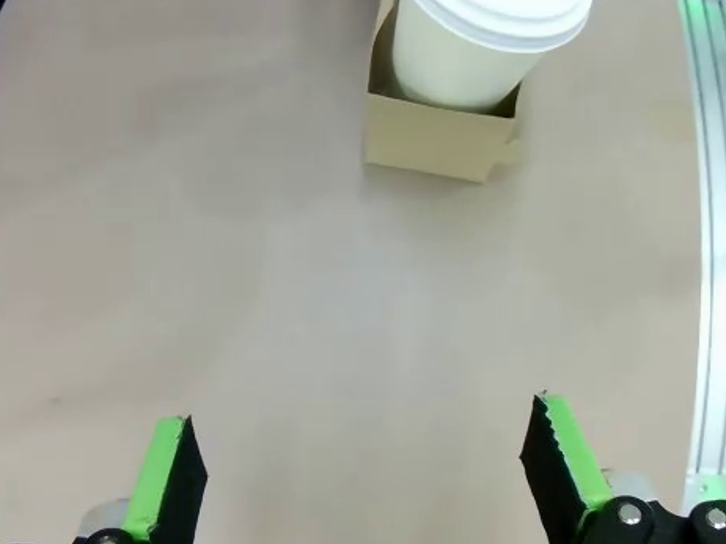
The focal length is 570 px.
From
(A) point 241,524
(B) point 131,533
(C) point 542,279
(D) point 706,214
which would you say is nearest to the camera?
(B) point 131,533

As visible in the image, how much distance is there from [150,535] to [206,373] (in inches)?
10.43

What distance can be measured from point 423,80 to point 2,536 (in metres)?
0.411

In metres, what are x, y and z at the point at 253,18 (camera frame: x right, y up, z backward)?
(-0.083, 0.198, -0.408)

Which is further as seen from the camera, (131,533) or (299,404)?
(299,404)

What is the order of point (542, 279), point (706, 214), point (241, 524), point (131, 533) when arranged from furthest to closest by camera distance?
point (706, 214) → point (542, 279) → point (241, 524) → point (131, 533)

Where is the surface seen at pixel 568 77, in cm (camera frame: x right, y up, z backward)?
(15.7, 14.7, -39.9)

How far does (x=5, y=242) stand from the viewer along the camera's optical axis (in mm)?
368

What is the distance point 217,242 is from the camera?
0.369 meters

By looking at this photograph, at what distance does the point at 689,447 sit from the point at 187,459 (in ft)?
1.157

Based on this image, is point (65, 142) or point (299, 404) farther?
point (65, 142)

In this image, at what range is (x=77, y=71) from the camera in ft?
1.310

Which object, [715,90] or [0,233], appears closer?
[0,233]

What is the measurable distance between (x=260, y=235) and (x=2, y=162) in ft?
0.738

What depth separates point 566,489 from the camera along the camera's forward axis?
104 mm

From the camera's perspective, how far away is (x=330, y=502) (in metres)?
0.333

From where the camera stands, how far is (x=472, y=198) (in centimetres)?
37.6

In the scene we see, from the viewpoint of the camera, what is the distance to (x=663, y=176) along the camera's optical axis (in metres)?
0.382

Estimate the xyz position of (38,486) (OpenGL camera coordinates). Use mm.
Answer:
(-223, -149, -330)

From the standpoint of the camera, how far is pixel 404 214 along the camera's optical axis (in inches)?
14.71

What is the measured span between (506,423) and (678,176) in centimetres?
22.6

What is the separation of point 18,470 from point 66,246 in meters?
0.166

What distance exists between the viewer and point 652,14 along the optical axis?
1.366 ft
